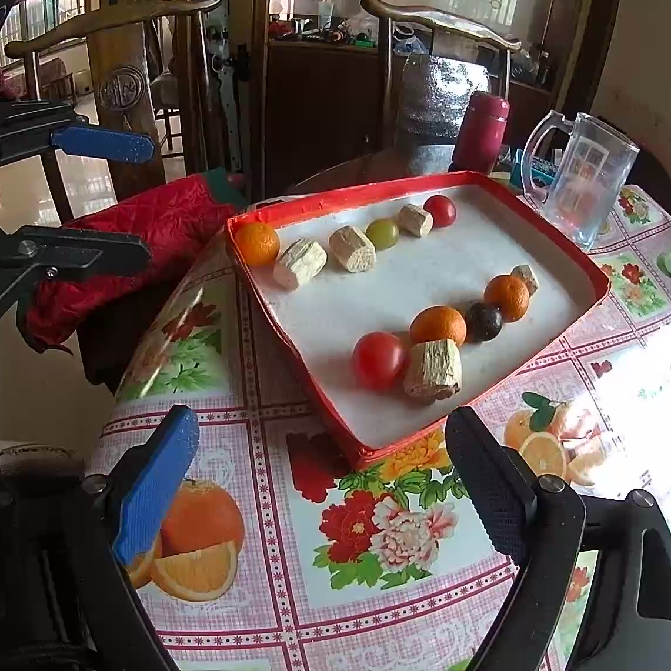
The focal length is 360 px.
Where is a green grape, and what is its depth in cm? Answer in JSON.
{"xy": [383, 233], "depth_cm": 28.8}
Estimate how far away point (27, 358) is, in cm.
92.6
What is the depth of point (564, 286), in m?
0.292
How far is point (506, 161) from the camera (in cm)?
54.9
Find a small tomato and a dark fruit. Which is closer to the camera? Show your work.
Small tomato: at (440, 211), depth ≈ 31.7 cm
Dark fruit: at (483, 321), depth ≈ 23.1 cm
Depths: 23.1 < 31.7
Closer to the camera: dark fruit
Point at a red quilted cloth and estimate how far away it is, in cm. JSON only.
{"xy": [170, 219], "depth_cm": 62.5}
